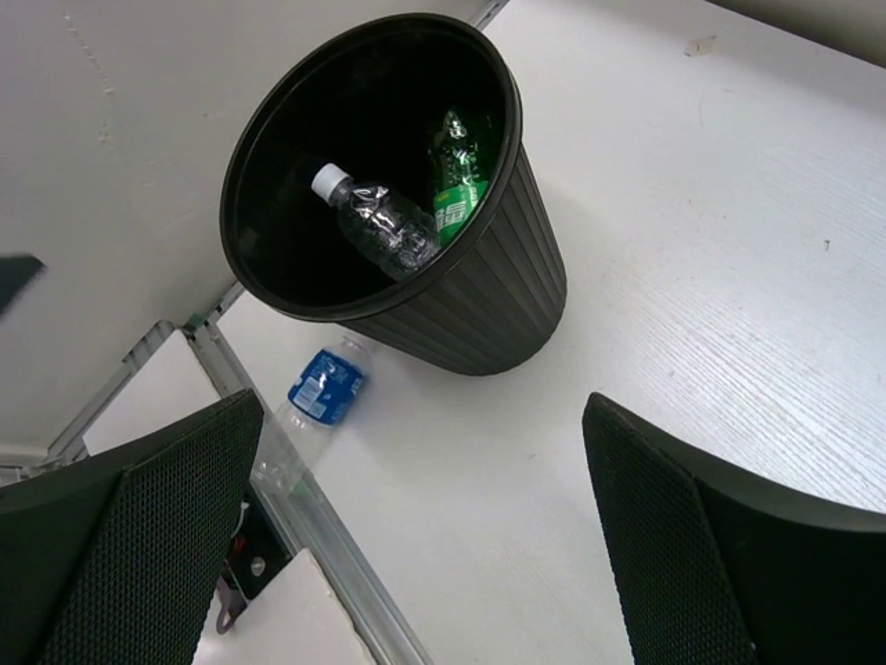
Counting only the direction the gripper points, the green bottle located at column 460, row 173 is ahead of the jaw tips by 28.7 centimeters.
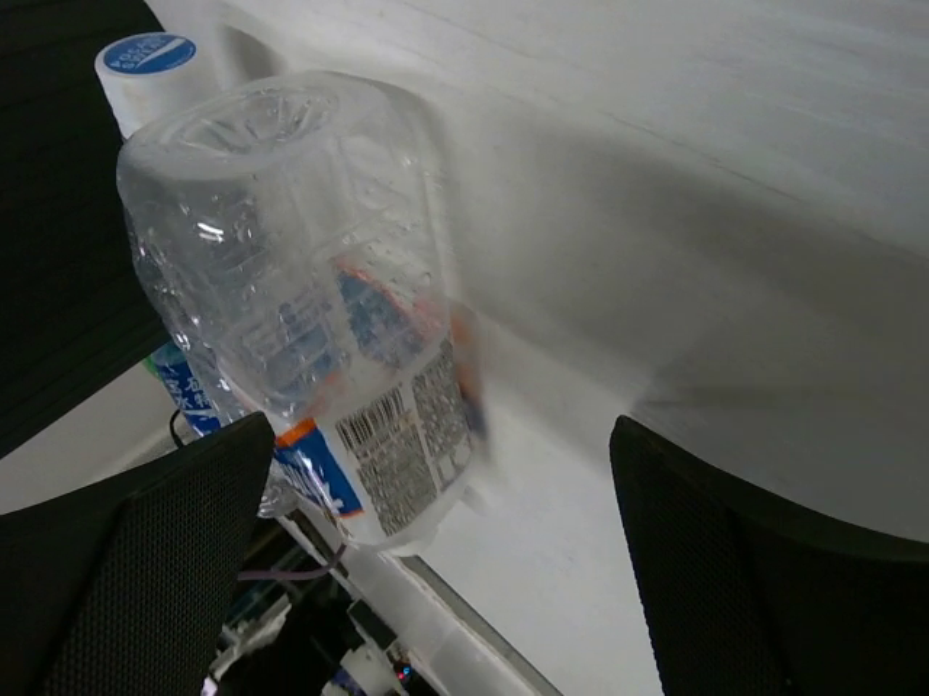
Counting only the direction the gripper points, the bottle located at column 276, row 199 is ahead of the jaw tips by 3.1 centimeters.
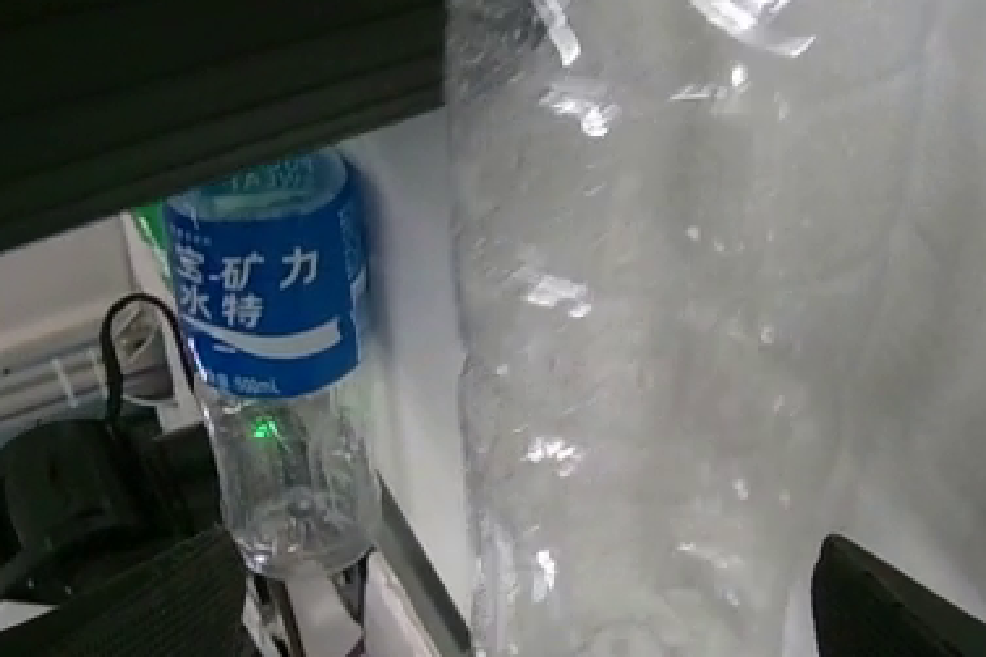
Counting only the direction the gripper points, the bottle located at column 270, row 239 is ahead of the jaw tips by 16.7 centimeters.
